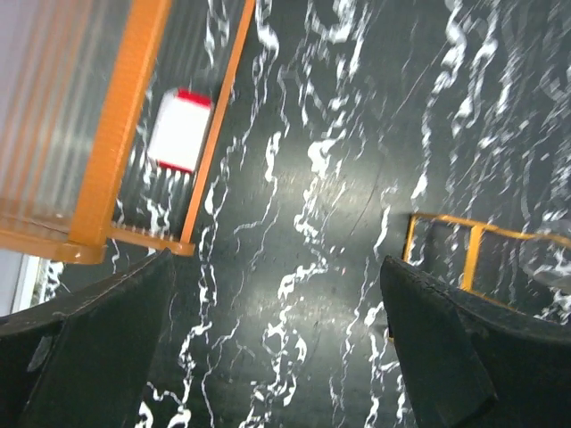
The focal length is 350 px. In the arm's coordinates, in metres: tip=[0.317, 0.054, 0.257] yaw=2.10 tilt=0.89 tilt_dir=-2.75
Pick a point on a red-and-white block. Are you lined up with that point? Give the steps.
Red-and-white block: at (185, 111)
Where the gripper would land, going straight down: (242, 235)
Error right in the picture ≈ -0.059 m
Error up in the picture ≈ 0.126 m
Picture right, in the arm's axes = (cos(yaw), sin(yaw)) = (cos(2.10), sin(2.10)) = (-0.505, 0.863)
Picture up, in the arm's axes = (-sin(yaw), cos(yaw)) = (-0.863, -0.505)
Move = error right × picture right + error up × picture up = -0.059 × (-0.505, 0.863) + 0.126 × (-0.863, -0.505) = (-0.079, -0.115) m
Target = tip + move = (0.317, 0.054) + (-0.079, -0.115) = (0.238, -0.061) m
Length of the move = √((-0.079)² + (-0.115)²) = 0.140 m
Lined up (within 0.02 m)? 0.140 ≥ 0.02, so no
